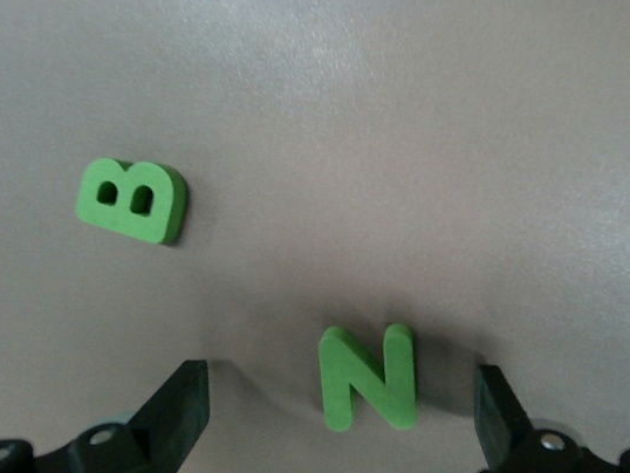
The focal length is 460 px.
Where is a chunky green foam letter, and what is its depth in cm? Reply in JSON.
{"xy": [350, 372], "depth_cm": 14.2}
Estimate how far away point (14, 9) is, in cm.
14.7
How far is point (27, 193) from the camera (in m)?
0.153
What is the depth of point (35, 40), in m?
0.148
